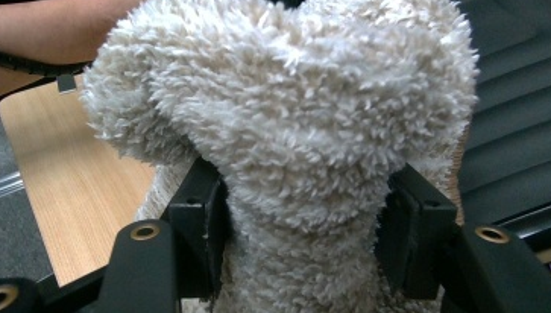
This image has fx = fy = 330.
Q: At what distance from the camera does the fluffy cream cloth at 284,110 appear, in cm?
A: 7.2 cm
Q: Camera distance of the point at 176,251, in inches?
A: 2.6 in
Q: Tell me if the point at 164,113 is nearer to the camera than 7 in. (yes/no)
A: yes
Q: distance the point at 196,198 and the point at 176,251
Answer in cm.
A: 1.3 cm
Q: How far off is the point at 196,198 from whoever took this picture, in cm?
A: 7.3 cm
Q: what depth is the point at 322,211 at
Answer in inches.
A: 3.0 in
